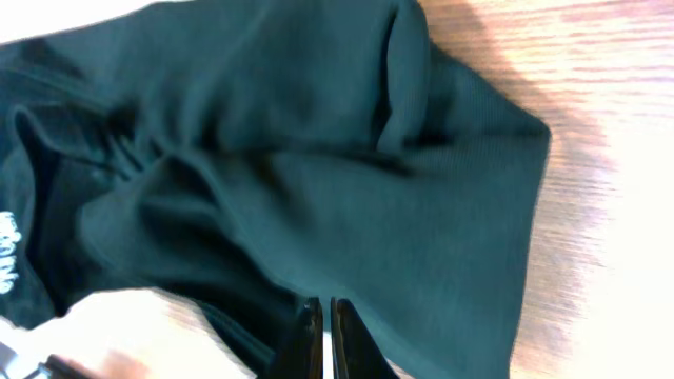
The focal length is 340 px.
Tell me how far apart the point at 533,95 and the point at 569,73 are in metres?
0.013

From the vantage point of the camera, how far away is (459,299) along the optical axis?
0.154 metres

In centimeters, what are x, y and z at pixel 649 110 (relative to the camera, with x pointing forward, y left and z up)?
(11.3, -10.6, 2.6)

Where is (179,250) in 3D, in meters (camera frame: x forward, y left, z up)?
(0.217, 0.098, -0.039)

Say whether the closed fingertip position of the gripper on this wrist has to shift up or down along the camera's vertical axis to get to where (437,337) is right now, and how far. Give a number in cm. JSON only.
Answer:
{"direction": "down", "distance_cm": 3.6}

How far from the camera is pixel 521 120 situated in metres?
0.127

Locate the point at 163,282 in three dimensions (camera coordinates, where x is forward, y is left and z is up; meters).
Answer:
(0.228, 0.114, -0.063)

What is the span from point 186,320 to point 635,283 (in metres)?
0.310

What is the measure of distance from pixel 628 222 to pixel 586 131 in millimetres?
39

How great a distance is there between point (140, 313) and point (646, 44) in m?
0.409

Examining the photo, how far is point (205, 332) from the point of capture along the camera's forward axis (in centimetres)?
29.3

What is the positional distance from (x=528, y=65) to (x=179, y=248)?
21.0 centimetres

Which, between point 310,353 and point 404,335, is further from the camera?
point 404,335

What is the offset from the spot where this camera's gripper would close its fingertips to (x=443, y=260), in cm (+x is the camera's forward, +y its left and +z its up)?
(5.6, -4.9, 0.3)

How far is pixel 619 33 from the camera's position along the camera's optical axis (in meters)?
0.110

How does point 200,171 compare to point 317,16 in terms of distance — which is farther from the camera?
point 200,171

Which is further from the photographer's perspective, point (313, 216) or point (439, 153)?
point (313, 216)

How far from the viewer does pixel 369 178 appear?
15.6 cm

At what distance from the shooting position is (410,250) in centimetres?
15.5

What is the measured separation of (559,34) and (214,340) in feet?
1.022

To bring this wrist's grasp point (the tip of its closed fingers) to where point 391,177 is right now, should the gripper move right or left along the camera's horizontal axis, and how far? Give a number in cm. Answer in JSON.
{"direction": "right", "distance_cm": 2.6}

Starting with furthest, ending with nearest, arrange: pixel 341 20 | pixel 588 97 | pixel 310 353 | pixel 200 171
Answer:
1. pixel 200 171
2. pixel 341 20
3. pixel 588 97
4. pixel 310 353

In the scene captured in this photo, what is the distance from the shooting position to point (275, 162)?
0.176 m

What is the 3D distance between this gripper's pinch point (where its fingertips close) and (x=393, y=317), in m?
0.083

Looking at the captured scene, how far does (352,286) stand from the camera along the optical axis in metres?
0.170

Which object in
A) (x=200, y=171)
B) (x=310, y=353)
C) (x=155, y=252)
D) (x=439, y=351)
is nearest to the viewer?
(x=310, y=353)

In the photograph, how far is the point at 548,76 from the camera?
122 mm
